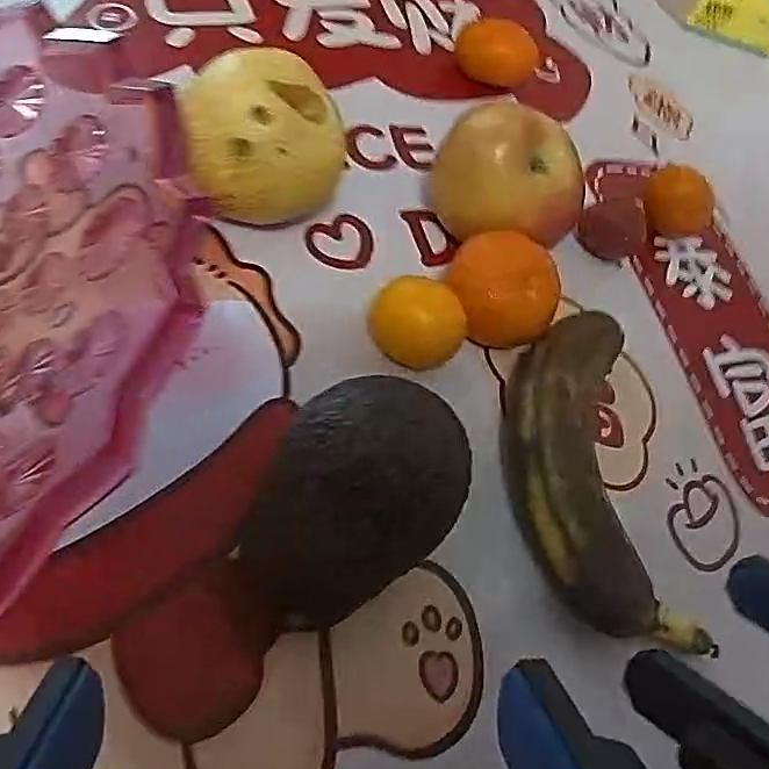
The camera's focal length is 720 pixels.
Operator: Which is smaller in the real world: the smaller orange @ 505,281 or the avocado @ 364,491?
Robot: the smaller orange
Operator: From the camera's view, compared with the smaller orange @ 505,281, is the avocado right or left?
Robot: left
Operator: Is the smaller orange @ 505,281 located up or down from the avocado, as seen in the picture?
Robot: up
